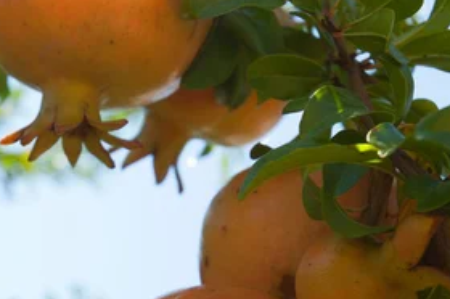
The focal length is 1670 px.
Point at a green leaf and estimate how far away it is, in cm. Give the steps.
Location: (306, 159)
Opposite edges: (248, 172), (373, 148)
Size in pixels = √((373 - 248)² + (172 - 148)²) = 127 px
Actual size ≈ 3.6 cm
Distance = focal length × actual size / size in pixels = 1670 × 3.6 / 127 = 47.3 cm
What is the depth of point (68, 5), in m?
0.553
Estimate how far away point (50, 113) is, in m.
0.587
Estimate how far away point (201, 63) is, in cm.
60.7
